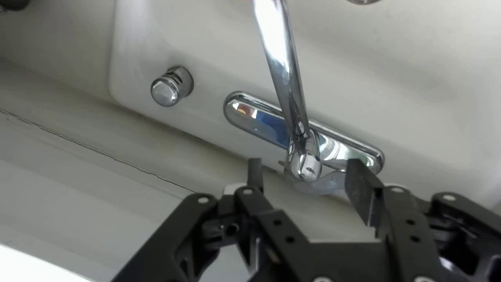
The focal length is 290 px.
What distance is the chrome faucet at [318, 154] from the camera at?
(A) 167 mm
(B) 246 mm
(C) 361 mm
C
